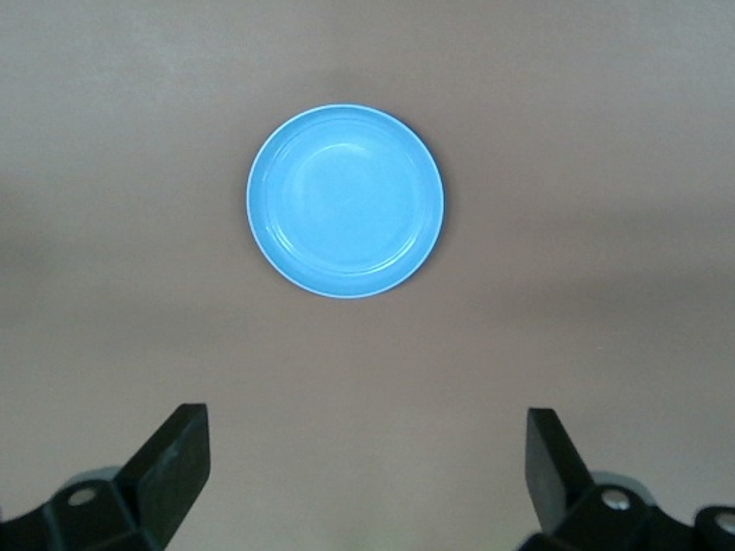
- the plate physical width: 19.9 cm
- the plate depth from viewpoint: 56.3 cm
